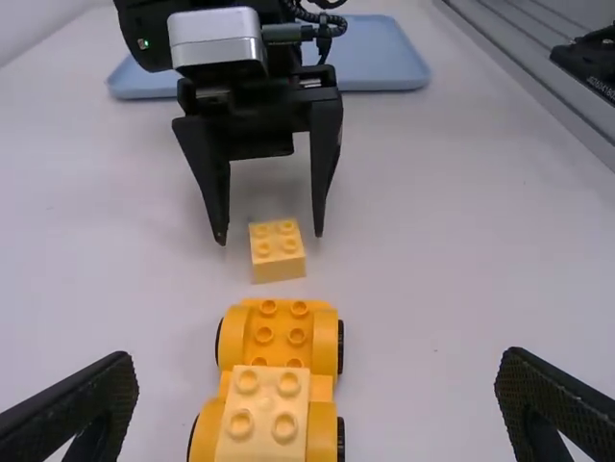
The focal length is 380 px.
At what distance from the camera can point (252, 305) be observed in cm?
19.6

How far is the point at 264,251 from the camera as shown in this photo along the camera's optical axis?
227 mm

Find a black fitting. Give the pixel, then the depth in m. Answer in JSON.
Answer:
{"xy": [589, 65], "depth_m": 0.354}

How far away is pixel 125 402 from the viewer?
9.0 cm

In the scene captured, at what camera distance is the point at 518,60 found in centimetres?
46.6

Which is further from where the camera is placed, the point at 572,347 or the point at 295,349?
the point at 572,347

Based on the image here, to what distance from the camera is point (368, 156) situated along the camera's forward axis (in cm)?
33.9

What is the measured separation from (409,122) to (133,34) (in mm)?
273

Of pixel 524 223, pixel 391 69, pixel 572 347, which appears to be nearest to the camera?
pixel 572 347

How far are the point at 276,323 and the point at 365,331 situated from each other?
0.053 meters

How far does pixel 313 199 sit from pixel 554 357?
159 millimetres

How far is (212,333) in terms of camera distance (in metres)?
0.211

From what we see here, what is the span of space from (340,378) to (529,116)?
35.3 centimetres

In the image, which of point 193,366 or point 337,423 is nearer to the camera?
point 337,423

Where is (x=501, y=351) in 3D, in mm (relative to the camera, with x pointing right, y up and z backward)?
(100, -63, -201)

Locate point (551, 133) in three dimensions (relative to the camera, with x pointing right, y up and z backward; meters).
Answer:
(0.232, 0.100, -0.366)

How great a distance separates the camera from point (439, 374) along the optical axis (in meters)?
0.192

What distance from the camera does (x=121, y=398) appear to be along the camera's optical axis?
0.088 m
